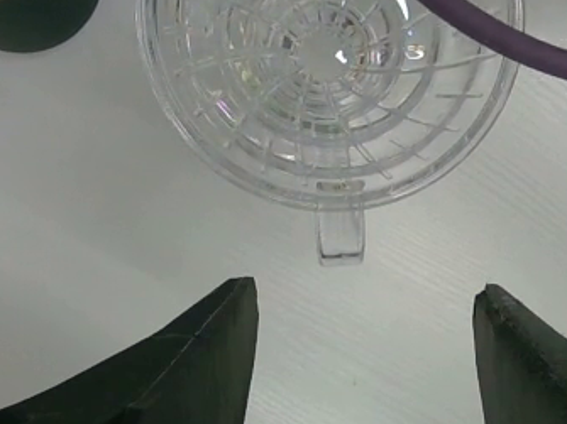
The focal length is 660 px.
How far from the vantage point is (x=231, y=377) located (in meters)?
0.13

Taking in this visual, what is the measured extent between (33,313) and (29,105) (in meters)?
0.12

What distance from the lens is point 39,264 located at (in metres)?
0.40

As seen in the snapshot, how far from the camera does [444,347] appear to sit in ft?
1.31

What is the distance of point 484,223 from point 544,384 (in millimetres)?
320

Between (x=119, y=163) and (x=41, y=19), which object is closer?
(x=41, y=19)

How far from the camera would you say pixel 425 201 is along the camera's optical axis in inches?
15.44

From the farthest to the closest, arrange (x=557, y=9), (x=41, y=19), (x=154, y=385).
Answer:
(x=557, y=9) → (x=41, y=19) → (x=154, y=385)

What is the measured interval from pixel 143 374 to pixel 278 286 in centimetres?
30.4

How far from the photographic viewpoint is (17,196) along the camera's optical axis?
0.39 metres

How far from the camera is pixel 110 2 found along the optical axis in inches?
15.09

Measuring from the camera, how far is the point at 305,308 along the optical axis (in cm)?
39.9

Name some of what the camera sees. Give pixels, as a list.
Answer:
- clear ribbed dripper (329, 48)

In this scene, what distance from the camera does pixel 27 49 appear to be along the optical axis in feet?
1.24

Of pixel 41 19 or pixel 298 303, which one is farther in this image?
pixel 298 303

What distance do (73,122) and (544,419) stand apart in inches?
13.74

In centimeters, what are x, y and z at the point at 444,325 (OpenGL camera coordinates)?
(9.9, -7.0, -39.9)

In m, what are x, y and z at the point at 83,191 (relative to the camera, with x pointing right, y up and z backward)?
(-0.113, 0.012, -0.394)
